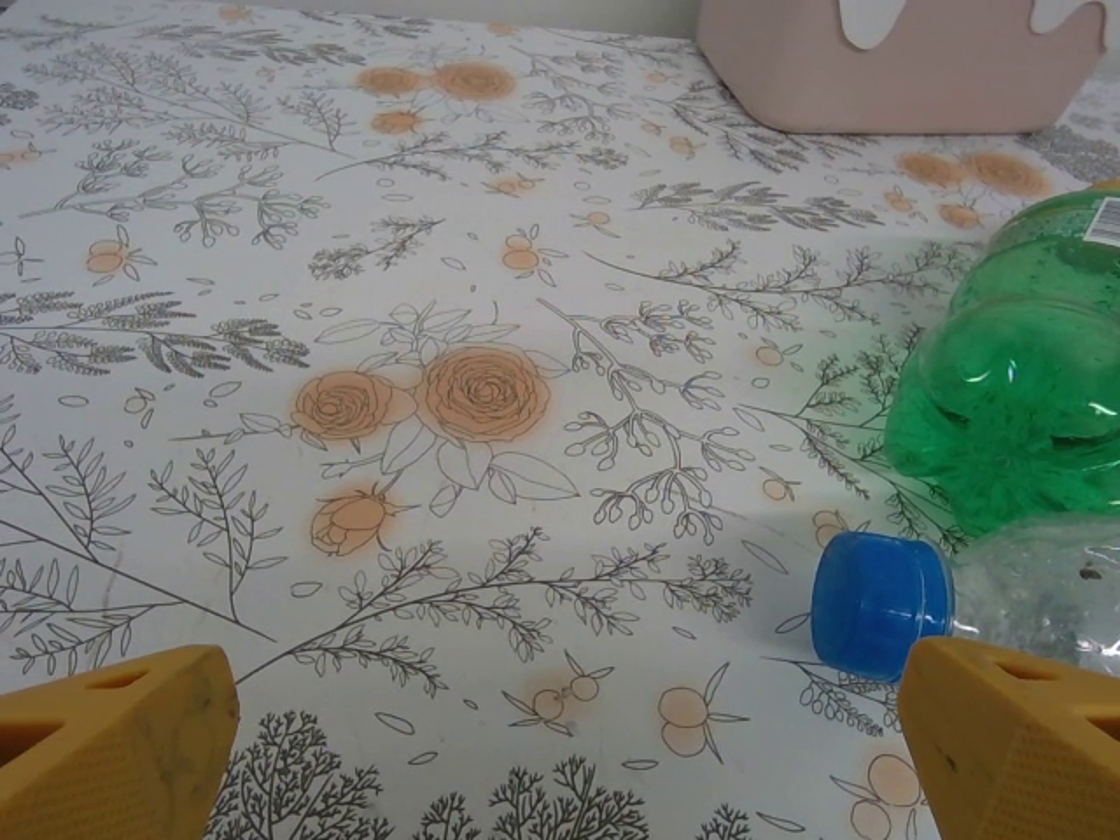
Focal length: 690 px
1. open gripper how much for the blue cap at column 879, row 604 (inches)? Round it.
approx. 1 inch
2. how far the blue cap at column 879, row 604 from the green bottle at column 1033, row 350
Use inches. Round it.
approx. 3 inches
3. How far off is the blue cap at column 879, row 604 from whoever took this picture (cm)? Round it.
approx. 14 centimeters
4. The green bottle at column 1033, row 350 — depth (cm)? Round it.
approx. 16 centimeters
